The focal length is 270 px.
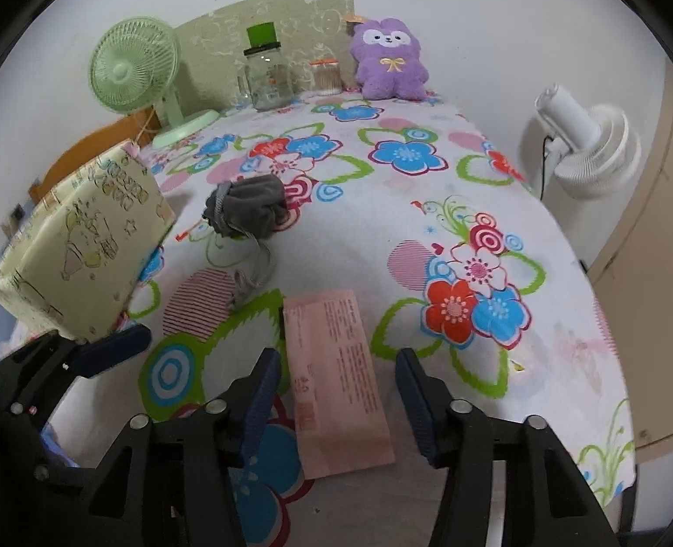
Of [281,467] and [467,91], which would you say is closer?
[281,467]

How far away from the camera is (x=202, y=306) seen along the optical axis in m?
0.160

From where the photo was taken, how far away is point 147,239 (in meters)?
0.193

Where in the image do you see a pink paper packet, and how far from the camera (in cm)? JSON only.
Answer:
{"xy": [335, 380], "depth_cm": 11.8}

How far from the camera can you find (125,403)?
11.8cm

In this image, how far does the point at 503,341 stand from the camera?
12.2cm

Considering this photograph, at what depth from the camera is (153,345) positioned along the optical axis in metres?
0.144

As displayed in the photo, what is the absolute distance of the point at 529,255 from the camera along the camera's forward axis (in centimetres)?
15.6

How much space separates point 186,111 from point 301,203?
637 mm

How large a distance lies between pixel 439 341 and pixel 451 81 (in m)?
0.648

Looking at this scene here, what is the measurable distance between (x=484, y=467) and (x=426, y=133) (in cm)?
34.7

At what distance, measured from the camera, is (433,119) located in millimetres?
330

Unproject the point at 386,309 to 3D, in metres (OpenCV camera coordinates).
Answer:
(0.027, 0.020, 0.144)

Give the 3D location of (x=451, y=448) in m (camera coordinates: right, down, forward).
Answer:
(0.033, 0.049, 0.059)

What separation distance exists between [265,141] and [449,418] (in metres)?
0.367

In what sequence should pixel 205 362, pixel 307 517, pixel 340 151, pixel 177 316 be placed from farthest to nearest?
1. pixel 340 151
2. pixel 177 316
3. pixel 205 362
4. pixel 307 517

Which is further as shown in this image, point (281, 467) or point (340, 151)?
point (340, 151)

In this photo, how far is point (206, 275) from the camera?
0.579 feet
